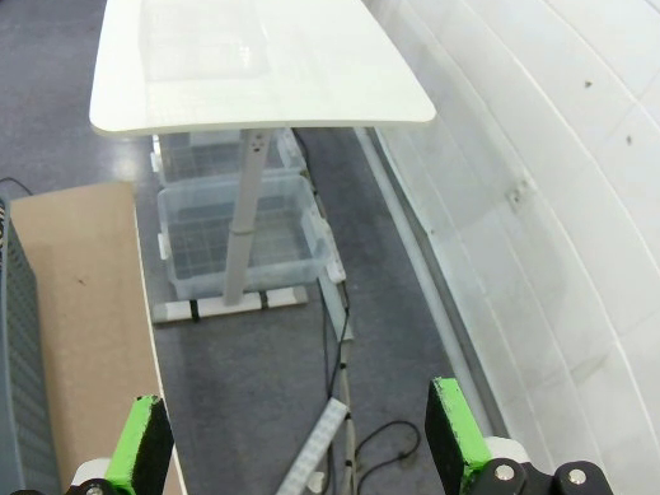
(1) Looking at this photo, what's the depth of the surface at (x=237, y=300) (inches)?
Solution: Somewhere near 56.6in.
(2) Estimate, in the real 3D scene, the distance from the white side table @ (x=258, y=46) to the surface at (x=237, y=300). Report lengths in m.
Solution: Best guess: 0.851m.
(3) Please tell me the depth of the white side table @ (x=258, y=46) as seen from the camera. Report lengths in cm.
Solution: About 80.5cm.
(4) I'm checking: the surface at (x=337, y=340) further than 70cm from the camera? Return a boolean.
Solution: True
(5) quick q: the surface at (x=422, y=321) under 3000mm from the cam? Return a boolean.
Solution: True
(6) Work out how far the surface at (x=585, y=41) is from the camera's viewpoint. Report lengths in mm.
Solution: The camera is 928mm from the surface at (x=585, y=41).
